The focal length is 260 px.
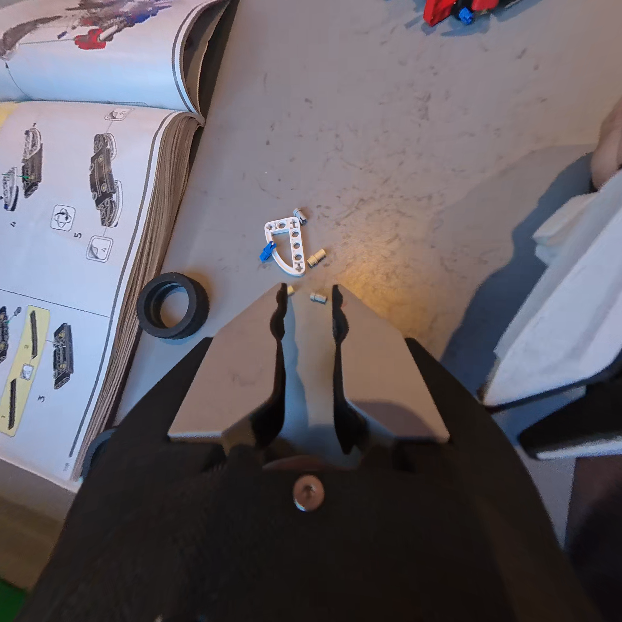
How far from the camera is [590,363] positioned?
5.7 centimetres

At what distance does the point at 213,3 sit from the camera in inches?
7.50

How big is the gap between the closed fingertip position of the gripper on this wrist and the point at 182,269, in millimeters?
95

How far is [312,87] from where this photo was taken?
19.1 centimetres

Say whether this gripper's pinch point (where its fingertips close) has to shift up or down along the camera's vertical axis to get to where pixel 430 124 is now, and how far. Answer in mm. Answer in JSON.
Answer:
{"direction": "up", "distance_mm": 107}

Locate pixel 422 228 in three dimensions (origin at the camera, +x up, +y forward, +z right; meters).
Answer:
(0.051, 0.159, 0.068)

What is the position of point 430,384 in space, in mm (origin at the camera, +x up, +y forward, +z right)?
(-22, 76, 35)

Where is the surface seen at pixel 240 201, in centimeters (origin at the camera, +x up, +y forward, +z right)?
(7.7, 18.4, -4.9)

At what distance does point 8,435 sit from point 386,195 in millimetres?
289

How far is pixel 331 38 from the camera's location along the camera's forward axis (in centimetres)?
19.6

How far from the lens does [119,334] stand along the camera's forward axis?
0.165 metres

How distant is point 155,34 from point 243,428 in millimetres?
252

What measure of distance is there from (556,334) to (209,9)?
303 millimetres

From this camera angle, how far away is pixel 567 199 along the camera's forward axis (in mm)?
148

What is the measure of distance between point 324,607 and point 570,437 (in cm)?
7.1

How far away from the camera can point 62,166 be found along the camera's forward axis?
0.178m

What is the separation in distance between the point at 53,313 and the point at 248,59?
0.774 ft

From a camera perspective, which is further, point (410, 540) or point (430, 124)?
point (430, 124)

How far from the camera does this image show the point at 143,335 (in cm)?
17.8

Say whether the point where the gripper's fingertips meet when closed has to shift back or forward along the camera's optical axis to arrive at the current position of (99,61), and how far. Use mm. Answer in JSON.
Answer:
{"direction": "forward", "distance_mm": 28}

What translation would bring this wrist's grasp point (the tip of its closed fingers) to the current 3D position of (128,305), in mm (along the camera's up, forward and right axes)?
(-12, 15, -117)

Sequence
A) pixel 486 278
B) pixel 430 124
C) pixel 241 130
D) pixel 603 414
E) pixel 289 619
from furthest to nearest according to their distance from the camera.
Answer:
1. pixel 241 130
2. pixel 430 124
3. pixel 486 278
4. pixel 603 414
5. pixel 289 619

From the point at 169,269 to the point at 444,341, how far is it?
185mm

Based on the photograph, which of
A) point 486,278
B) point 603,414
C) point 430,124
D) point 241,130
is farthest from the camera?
point 241,130

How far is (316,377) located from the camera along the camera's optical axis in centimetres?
15.4

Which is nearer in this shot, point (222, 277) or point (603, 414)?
point (603, 414)

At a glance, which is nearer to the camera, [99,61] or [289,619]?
[289,619]
